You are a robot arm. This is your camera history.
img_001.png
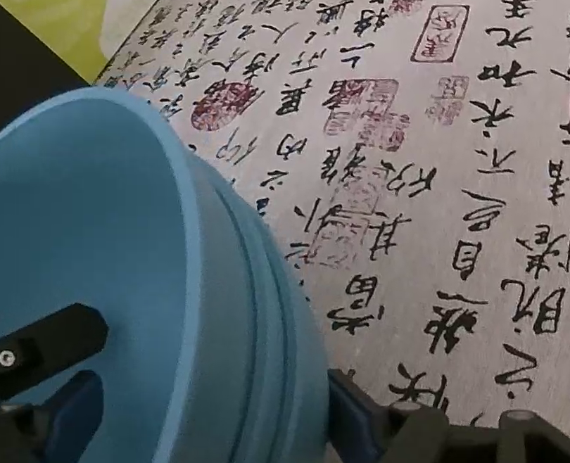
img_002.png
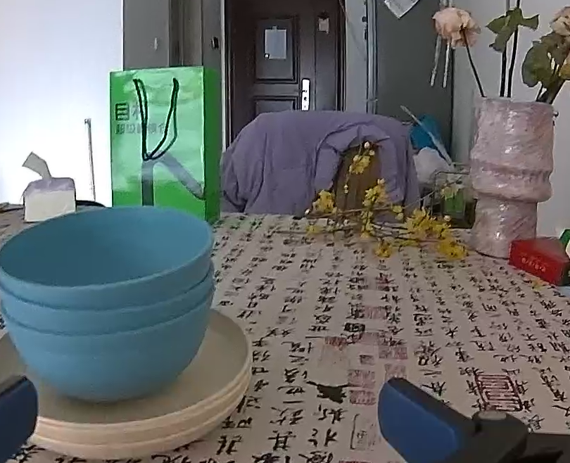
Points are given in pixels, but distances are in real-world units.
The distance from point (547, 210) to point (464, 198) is seven hundred ninety-nine millimetres.
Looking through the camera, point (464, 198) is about two thousand three hundred fifty-five millimetres away.
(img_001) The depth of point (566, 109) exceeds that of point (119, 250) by thirty-two millimetres.
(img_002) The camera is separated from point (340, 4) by five thousand eighty-five millimetres.
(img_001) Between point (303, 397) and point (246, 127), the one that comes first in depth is point (303, 397).
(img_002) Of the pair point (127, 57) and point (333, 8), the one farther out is point (333, 8).
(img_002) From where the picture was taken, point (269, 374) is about four hundred fifty-nine millimetres away.
